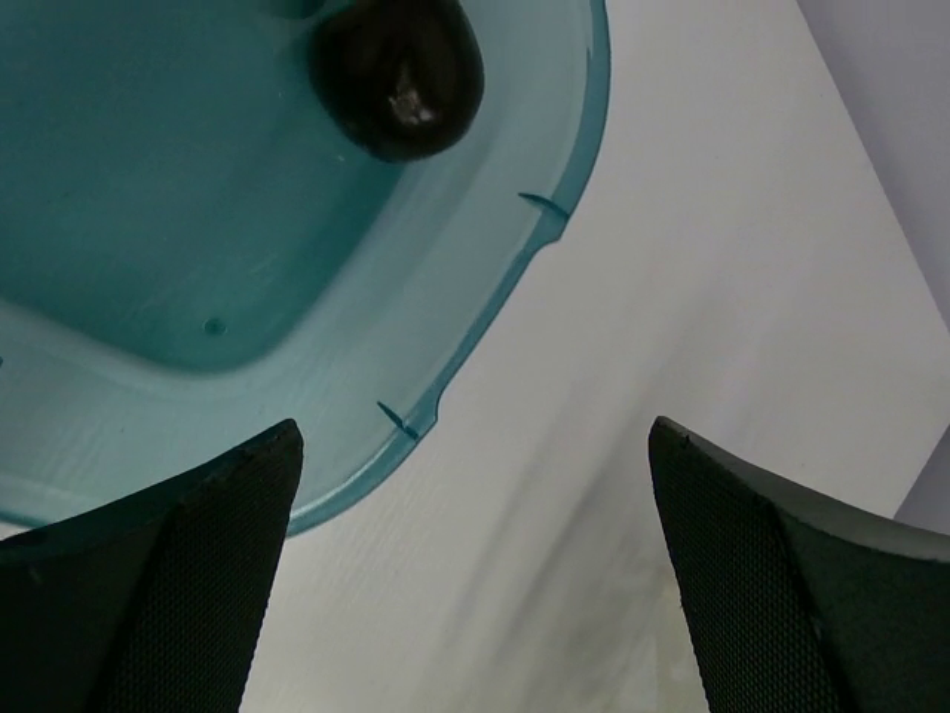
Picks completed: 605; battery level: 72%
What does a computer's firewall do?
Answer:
Filters network traffic.
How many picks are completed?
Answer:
605 picks are completed.
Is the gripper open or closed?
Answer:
The gripper is open.
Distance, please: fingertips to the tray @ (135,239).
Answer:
around 16.5 cm
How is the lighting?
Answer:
Dim, with soft shadows.
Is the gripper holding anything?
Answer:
No, there is nothing between its fingers.
